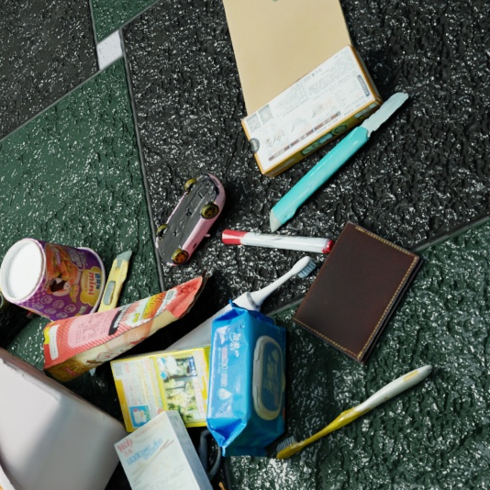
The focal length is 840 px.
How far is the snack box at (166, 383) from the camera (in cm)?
94.7
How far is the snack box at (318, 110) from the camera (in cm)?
93.2
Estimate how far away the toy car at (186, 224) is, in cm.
100.2
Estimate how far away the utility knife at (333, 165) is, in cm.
91.1
